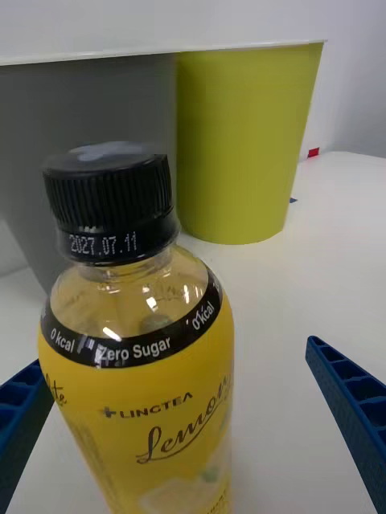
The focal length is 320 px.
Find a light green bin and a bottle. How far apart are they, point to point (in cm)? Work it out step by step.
Light green bin: pixel (245, 136), depth ≈ 34.0 cm
Bottle: pixel (137, 378), depth ≈ 7.7 cm
Offset across the image ≈ 17.6 cm
Depth offset = 34.0 − 7.7 = 26.3 cm
Total distance = √(offset across the image² + depth offset²) = √(17.6² + 26.3²) = 31.6 cm
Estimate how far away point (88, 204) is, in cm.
6.6
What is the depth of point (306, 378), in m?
0.253
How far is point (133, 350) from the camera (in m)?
0.077
